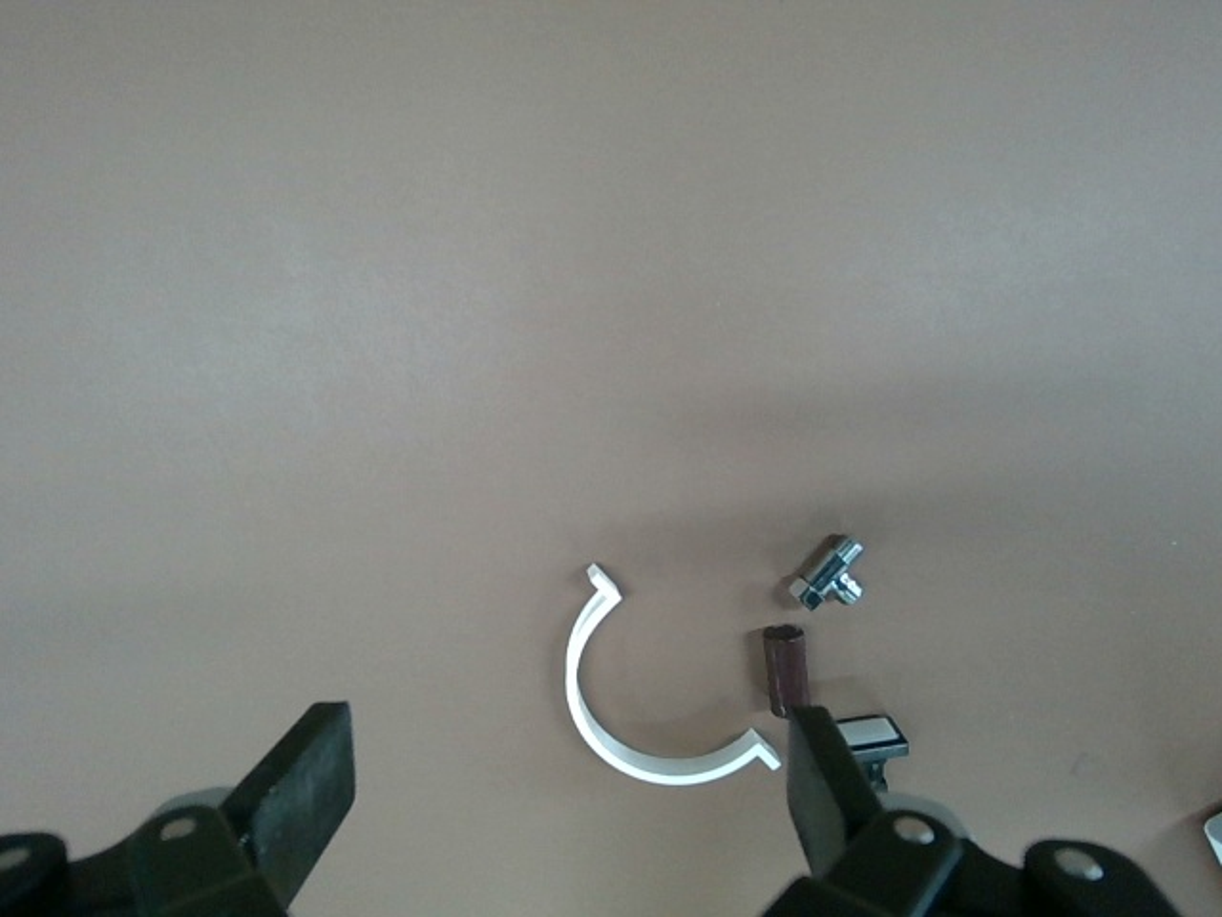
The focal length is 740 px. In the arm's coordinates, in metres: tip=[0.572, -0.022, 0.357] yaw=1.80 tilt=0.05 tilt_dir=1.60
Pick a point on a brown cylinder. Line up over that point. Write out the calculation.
Brown cylinder: pixel (783, 640)
Spot straight below the gripper: (578, 504)
Error right in the image ≈ 0.142 m
Error up in the image ≈ -0.098 m
Image right, in the arm's axes = (cos(yaw), sin(yaw)) = (cos(1.80), sin(1.80)) = (-0.227, 0.974)
Image up, in the arm's axes = (-sin(yaw), cos(yaw)) = (-0.974, -0.227)
Move = error right × image right + error up × image up = 0.142 × (-0.227, 0.974) + (-0.098) × (-0.974, -0.227) = (0.063, 0.161) m
Goal = tip + move = (0.572, -0.022) + (0.063, 0.161) = (0.635, 0.139) m
Distance to move = √(0.063² + 0.161²) = 0.173 m
Lined up before moving (within 0.02 m)? 0.173 ≥ 0.02, so no
